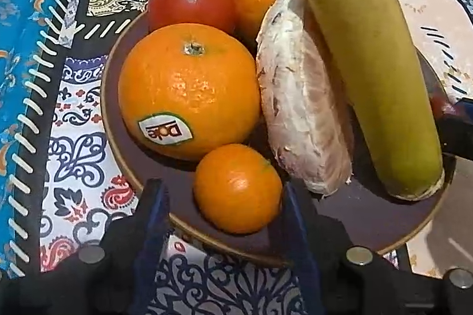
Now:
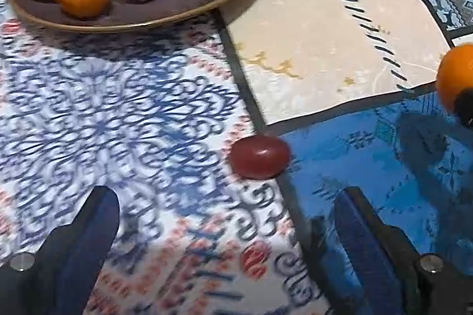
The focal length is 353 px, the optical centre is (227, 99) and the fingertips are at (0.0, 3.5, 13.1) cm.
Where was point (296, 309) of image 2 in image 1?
out of view
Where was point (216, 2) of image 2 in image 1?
[419, 227]
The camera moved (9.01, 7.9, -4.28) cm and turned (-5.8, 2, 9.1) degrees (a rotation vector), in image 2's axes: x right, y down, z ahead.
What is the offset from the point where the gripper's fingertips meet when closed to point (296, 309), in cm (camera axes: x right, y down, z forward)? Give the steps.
Match in image 1: out of view, so can't triangulate
Depth ~ 12.5 cm
Right of the camera ~ 2.8 cm
Down from the camera ~ 8.7 cm
From the fingertips = (right, down, depth) - fingertips = (2.8, 8.7, 12.5) - (0.0, 3.5, 13.1) = (2.8, 5.2, -0.6) cm
Is that point where the fingertips would close? no
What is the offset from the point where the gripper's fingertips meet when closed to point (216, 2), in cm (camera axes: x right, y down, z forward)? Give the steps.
Match in image 1: (419, 227)
Lens distortion: too large to triangulate
Depth ~ 17.9 cm
Right of the camera ~ -0.6 cm
Down from the camera ~ -5.1 cm
From the fingertips = (right, down, depth) - fingertips = (-0.6, -5.1, 17.9) - (0.0, 3.5, 13.1) = (-0.6, -8.6, 4.8) cm
Is that point where the fingertips would close? no
